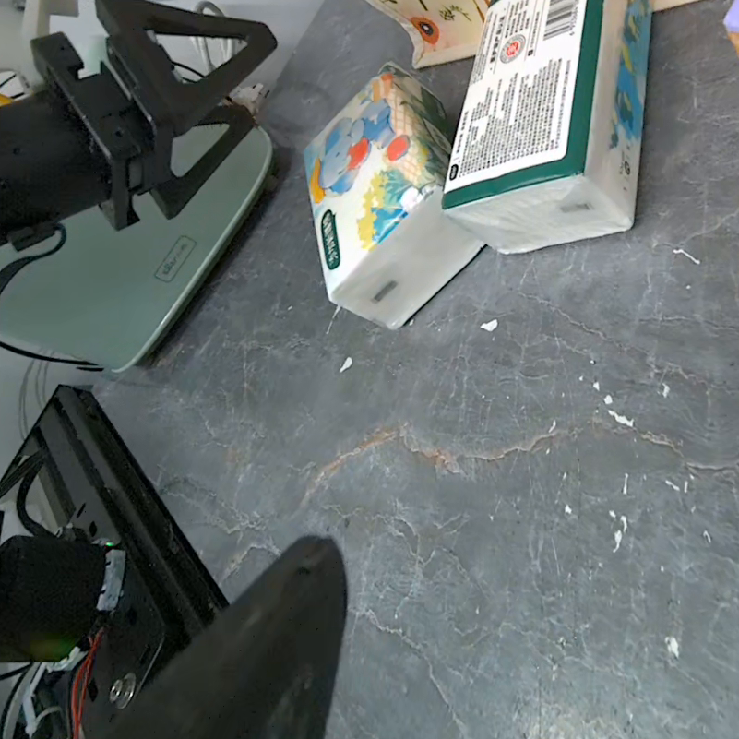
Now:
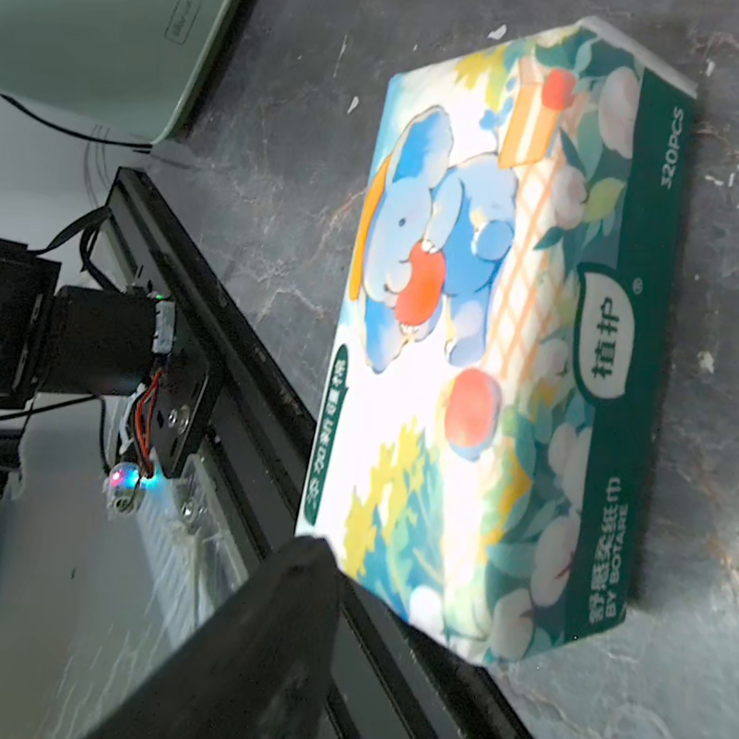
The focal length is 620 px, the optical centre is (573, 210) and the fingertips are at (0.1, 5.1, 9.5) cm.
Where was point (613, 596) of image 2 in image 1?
out of view
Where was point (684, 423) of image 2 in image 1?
[656, 703]
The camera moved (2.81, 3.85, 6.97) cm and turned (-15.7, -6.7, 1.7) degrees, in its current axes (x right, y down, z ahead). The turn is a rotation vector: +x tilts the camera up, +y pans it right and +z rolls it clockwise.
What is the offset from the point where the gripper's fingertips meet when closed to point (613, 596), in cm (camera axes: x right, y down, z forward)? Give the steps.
Same point in image 1: out of view, so can't triangulate
Estimated depth ~ 15.7 cm
Right of the camera ~ 1.0 cm
Down from the camera ~ 9.1 cm
From the fingertips = (right, down, depth) - fingertips = (1.0, 9.1, 15.7) - (0.1, 5.1, 9.5) = (0.9, 4.0, 6.2) cm
Would closing now pinch that exact spot? no
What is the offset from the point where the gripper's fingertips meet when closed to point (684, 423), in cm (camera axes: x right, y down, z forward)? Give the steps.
Same point in image 1: (656, 703)
Lens distortion: small, but non-square pixels can throw off triangulation
Estimated depth ~ 17.1 cm
Right of the camera ~ 3.1 cm
Down from the camera ~ 5.5 cm
From the fingertips = (right, down, depth) - fingertips = (3.1, 5.5, 17.1) - (0.1, 5.1, 9.5) = (3.0, 0.4, 7.6) cm
Would closing now pinch that exact spot? no
